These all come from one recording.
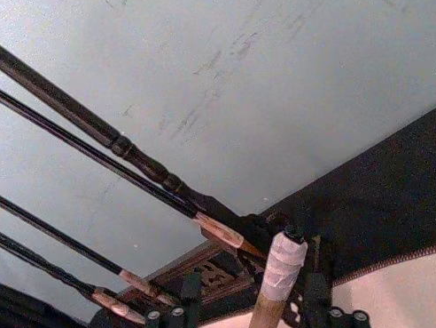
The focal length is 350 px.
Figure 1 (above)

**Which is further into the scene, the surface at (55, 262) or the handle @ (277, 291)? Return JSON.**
{"value": "surface at (55, 262)"}

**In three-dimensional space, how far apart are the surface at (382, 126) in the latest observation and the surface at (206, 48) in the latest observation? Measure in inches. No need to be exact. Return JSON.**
{"value_in": 8}

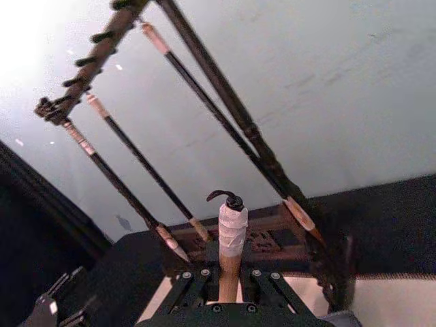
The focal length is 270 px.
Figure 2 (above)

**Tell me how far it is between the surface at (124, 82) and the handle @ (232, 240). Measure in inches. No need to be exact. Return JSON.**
{"value_in": 17}

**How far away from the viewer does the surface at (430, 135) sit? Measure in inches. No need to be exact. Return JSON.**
{"value_in": 12}

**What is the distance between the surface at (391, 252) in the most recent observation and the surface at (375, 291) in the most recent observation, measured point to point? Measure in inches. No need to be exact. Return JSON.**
{"value_in": 2}

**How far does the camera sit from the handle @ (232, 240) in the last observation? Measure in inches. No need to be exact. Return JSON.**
{"value_in": 5}

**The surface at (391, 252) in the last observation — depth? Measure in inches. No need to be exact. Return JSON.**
{"value_in": 11}

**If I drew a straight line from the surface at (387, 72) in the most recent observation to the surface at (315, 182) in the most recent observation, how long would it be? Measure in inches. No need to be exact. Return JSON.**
{"value_in": 8}

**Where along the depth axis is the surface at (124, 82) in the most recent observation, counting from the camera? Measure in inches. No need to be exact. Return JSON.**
{"value_in": 19}

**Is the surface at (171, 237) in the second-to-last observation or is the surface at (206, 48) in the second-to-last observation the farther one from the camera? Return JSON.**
{"value": "surface at (171, 237) in the second-to-last observation"}

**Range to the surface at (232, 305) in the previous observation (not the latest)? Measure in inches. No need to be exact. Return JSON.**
{"value_in": 15}

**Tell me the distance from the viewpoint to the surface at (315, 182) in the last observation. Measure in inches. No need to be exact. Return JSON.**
{"value_in": 17}

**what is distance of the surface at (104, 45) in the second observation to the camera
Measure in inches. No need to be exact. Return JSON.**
{"value_in": 9}

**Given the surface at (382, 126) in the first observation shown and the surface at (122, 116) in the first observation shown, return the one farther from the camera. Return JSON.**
{"value": "surface at (122, 116) in the first observation shown"}

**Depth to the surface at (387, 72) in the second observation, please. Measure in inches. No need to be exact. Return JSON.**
{"value_in": 12}

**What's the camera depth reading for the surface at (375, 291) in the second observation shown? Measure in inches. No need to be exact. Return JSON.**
{"value_in": 10}

